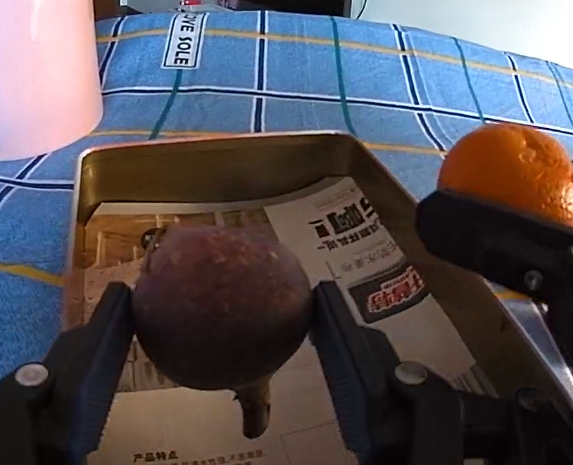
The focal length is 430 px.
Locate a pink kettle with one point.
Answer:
(9,11)

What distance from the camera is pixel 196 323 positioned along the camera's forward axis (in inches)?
3.75

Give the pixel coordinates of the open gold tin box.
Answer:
(206, 152)

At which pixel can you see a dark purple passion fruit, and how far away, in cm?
(220, 307), 9.6 cm

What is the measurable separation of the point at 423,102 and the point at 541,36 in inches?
43.55

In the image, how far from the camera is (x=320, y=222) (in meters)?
0.235

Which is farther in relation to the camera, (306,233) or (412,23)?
(412,23)

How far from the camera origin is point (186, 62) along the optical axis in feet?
1.247

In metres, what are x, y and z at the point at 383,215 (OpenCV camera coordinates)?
(0.051, -0.008, 0.221)

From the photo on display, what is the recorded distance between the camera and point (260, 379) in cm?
10.5

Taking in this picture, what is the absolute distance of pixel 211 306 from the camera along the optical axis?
0.096 m

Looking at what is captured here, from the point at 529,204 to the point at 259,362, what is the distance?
3.02 inches

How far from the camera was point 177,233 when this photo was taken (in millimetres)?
110

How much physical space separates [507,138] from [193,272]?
0.089 m

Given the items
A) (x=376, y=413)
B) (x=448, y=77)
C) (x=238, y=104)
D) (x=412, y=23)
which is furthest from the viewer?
(x=412, y=23)

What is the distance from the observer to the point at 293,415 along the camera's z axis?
0.151 meters

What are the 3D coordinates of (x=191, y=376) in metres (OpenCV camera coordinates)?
(-0.022, 0.035, 0.099)

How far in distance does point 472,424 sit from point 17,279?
0.192 metres

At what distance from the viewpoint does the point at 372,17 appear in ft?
5.291

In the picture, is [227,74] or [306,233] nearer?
[306,233]
